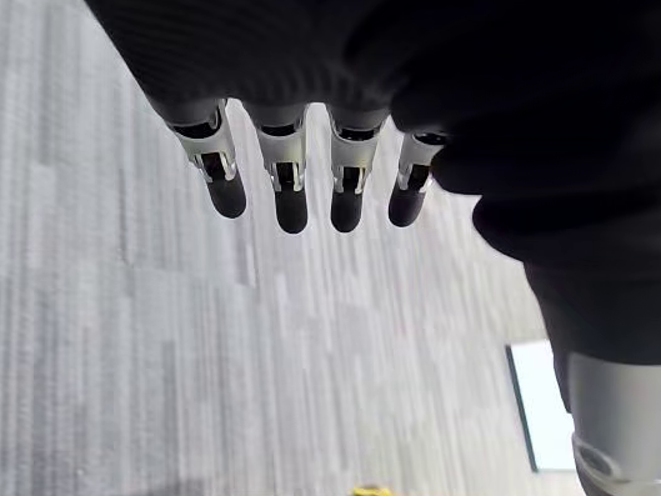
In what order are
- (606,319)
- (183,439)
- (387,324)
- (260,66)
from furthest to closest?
(387,324), (183,439), (606,319), (260,66)

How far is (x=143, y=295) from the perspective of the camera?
0.679 metres

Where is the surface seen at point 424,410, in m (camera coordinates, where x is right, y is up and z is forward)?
(0.328, -0.570, 1.264)

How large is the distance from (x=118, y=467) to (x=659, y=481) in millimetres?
663

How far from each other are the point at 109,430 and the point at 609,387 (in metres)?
0.658

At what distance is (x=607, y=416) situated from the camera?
15.8cm

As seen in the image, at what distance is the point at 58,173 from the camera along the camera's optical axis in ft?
2.102

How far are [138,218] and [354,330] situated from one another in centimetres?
63.3

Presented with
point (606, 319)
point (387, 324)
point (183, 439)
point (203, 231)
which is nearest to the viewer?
point (606, 319)

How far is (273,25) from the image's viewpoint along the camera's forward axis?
0.060 metres

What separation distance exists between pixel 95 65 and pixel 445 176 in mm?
859

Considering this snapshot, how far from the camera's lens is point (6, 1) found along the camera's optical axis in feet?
2.165

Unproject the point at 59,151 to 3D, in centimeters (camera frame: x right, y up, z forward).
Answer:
(-42.5, 14.9, 65.3)

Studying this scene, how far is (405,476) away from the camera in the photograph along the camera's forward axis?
1085 mm

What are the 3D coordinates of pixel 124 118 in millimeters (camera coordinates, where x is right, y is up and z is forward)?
(-374, 235, 753)

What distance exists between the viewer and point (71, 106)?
0.689 m

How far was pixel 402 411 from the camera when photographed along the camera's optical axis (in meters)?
1.168

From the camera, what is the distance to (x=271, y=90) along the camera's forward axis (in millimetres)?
75

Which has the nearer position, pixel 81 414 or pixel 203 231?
pixel 81 414

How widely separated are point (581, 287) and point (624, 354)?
0.191 feet

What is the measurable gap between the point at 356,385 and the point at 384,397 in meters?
0.136

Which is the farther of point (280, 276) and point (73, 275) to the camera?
point (280, 276)

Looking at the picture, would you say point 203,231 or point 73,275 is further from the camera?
point 203,231
